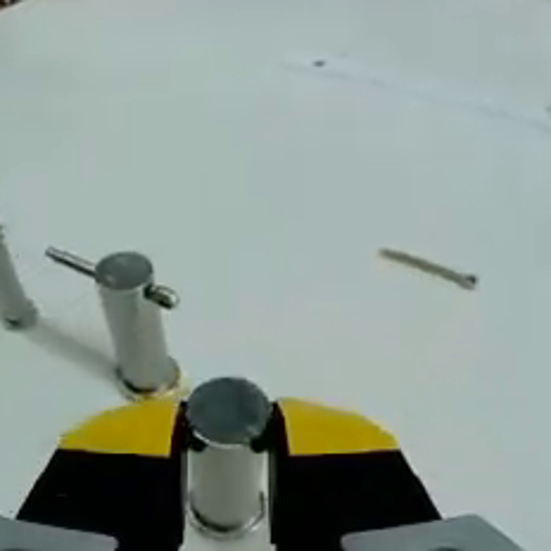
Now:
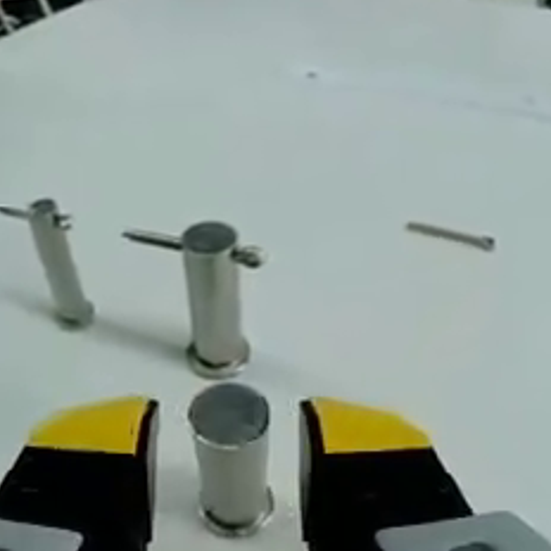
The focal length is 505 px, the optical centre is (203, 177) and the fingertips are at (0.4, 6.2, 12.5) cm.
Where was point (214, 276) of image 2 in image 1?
[135, 308]
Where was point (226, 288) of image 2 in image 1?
[140, 325]
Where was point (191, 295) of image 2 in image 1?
[110, 324]
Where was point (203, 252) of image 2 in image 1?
[113, 288]
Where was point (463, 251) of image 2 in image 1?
[440, 286]
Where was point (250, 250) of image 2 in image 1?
[162, 291]
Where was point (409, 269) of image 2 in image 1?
[380, 297]
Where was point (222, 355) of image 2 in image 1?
[149, 379]
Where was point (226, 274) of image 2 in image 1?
[143, 309]
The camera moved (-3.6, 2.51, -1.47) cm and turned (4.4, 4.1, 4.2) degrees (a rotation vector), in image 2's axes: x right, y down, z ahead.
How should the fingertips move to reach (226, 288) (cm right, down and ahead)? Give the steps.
In image 1: (140, 325)
Lens distortion: small
With the camera's turn undone = (140, 325) rotated by (-4.4, -4.1, -4.2) degrees = (114, 376)
Shift in x = 114 − 226 = -112 px
Pixels from centre = 114 − 203 = -89 px
Depth = (focal length × move right − pixels from centre × move ahead) / shift = (505 × (-3.6) − (-89) × (-1.47)) / (-112) = (-1818 − 130.83) / (-112) = -1948.83 / (-112) = 17.4 cm
Right of the camera = (x − centre x) × depth / focal length = (226 − 203) × 17.4 / 505 = 0.8 cm
Down from the camera = (y − centre y) × depth / focal length = (288 − 177) × 17.4 / 505 = 3.8 cm
From the fingertips = (right, down, depth) − fingertips = (0.8, 3.8, 17.4) − (0.4, 6.2, 12.5) = (0.4, -2.4, 4.9) cm
Between the fingers? no
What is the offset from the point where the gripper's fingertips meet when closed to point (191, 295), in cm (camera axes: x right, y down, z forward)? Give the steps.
In image 1: (110, 324)
Lens distortion: small
With the camera's turn undone = (110, 324) rotated by (-4.4, -4.1, -4.2) degrees = (82, 378)
Shift in x = 82 − 191 = -109 px
Pixels from centre = 82 − 203 = -121 px
Depth = (focal length × move right − pixels from centre × move ahead) / shift = (505 × (-3.6) − (-121) × (-1.47)) / (-109) = (-1818 − 177.87) / (-109) = -1995.87 / (-109) = 18.3 cm
Right of the camera = (x − centre x) × depth / focal length = (191 − 203) × 18.3 / 505 = -0.4 cm
Down from the camera = (y − centre y) × depth / focal length = (295 − 177) × 18.3 / 505 = 4.3 cm
From the fingertips = (right, down, depth) − fingertips = (-0.4, 4.3, 18.3) − (0.4, 6.2, 12.5) = (-0.8, -1.9, 5.8) cm
Between the fingers? no
